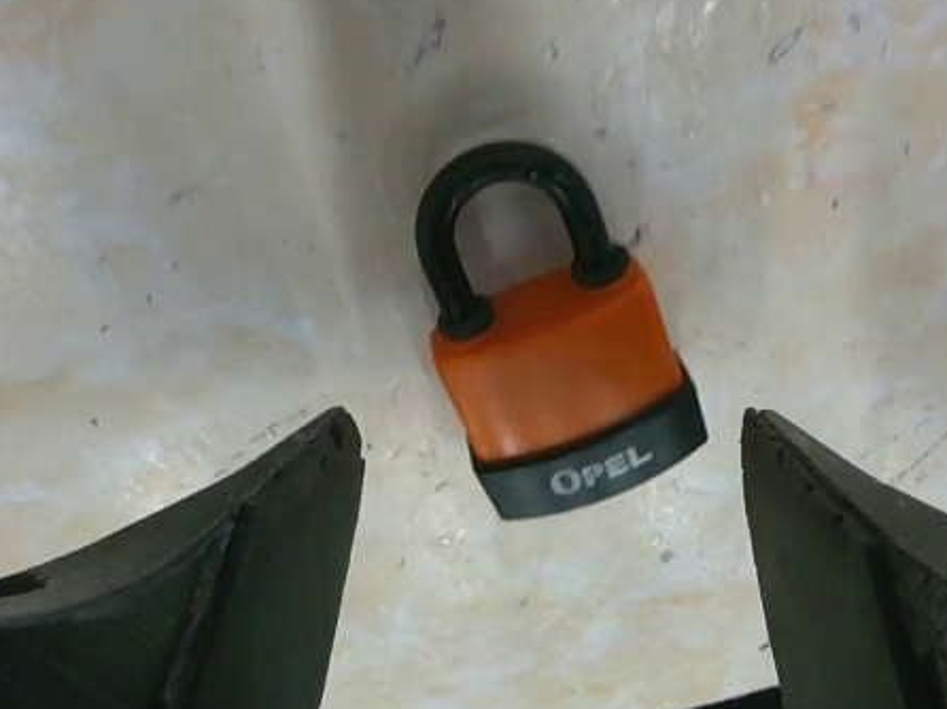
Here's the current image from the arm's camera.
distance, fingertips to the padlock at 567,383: 0.9 centimeters.
